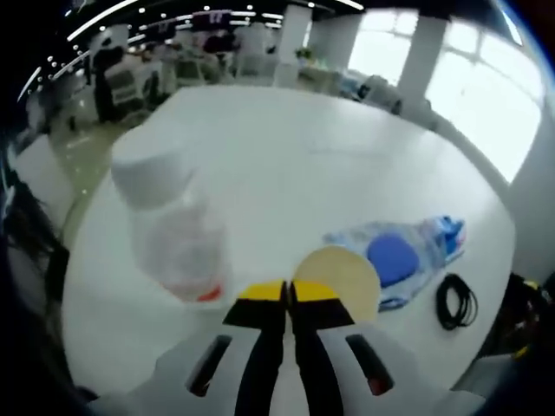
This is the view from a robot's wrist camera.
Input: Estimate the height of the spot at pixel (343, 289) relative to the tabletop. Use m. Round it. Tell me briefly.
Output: The spot at pixel (343, 289) is 0.09 metres above the tabletop.
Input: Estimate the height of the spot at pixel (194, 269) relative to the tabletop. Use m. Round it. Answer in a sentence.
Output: Measured up from the tabletop, the spot at pixel (194, 269) is at 0.11 metres.
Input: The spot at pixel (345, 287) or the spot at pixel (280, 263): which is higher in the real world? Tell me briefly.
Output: The one that's higher is the spot at pixel (345, 287).
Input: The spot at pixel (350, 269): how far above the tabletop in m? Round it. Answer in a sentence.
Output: Relative to the tabletop, the height of the spot at pixel (350, 269) is 0.10 metres.
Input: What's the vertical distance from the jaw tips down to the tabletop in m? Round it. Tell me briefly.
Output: The tool tip's height over the tabletop is 0.08 metres.
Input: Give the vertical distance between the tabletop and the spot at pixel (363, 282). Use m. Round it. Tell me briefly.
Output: The spot at pixel (363, 282) is 0.10 metres above the tabletop.
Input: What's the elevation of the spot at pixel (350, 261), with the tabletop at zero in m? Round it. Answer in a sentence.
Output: Measured up from the tabletop, the spot at pixel (350, 261) is at 0.10 metres.
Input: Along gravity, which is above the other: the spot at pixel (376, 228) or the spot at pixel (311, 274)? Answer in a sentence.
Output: Of the spot at pixel (376, 228) and the spot at pixel (311, 274), the spot at pixel (311, 274) is higher.
